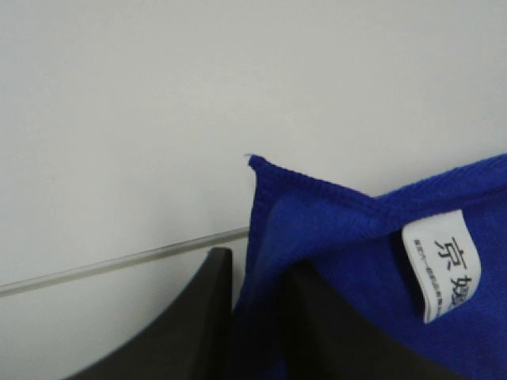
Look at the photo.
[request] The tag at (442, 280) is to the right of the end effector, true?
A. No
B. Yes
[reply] B
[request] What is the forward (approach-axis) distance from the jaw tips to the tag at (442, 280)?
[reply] 0.009 meters
